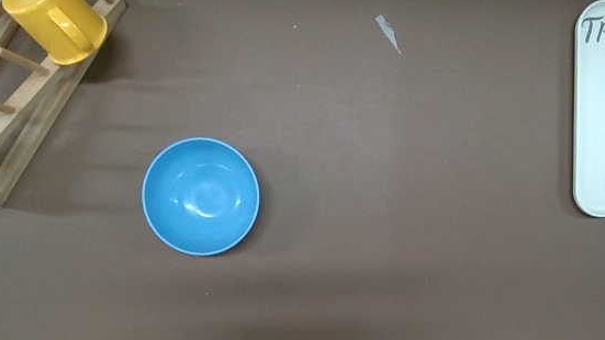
The blue bowl at (199, 185) is roughly 13.6 cm across.
The scene depth at the blue bowl at (199, 185) is 52.5 cm.
